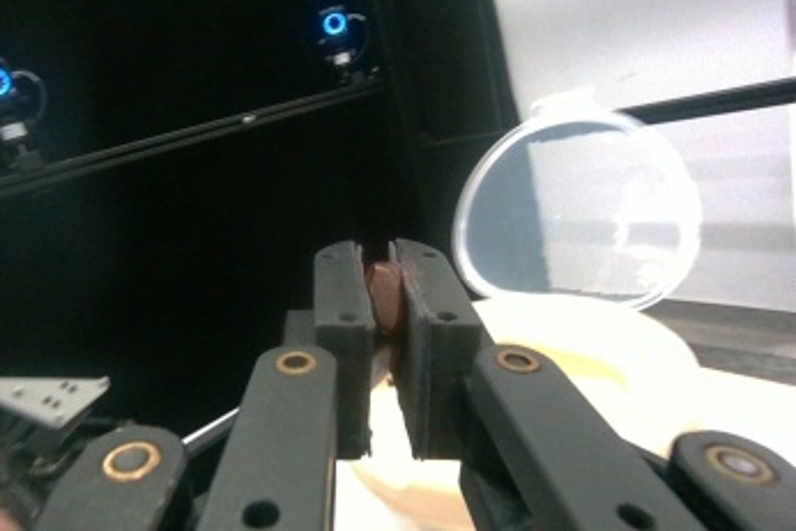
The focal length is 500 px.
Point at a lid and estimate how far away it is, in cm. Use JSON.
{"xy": [576, 221], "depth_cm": 31.9}
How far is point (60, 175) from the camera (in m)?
1.081
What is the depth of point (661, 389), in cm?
24.0
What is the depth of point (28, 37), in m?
1.033
